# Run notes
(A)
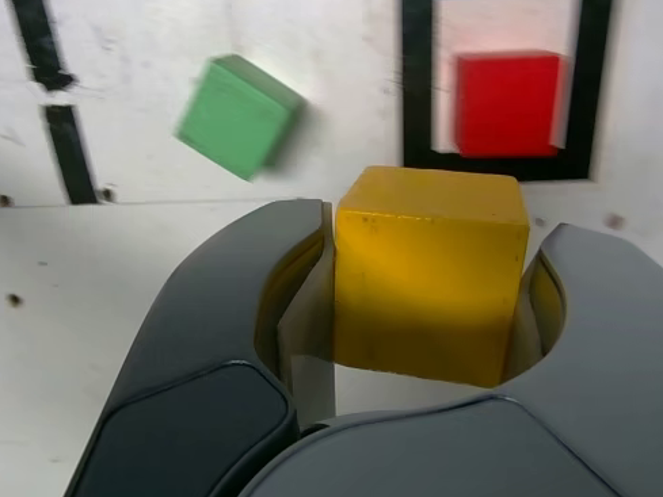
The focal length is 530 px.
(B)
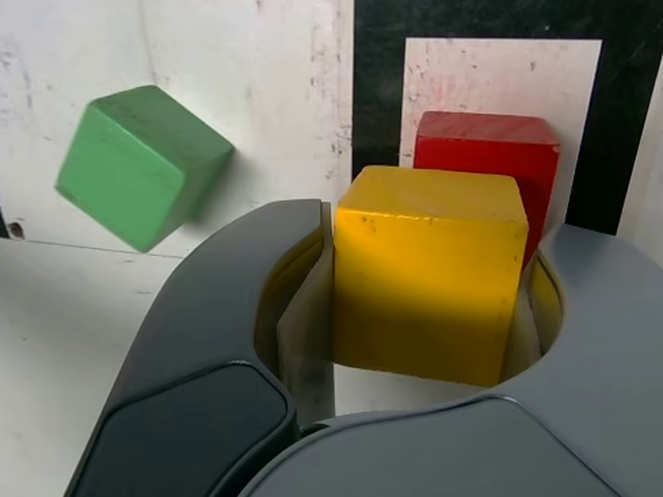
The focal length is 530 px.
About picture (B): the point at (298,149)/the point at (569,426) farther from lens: The point at (298,149).
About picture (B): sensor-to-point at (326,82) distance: 0.191 metres.
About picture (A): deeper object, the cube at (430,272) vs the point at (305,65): The point at (305,65).
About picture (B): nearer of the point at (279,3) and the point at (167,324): The point at (167,324).
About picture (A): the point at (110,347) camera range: 0.331 metres.
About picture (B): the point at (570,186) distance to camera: 0.188 metres.
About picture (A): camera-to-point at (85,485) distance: 0.060 metres.
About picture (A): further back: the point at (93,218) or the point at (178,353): The point at (93,218).
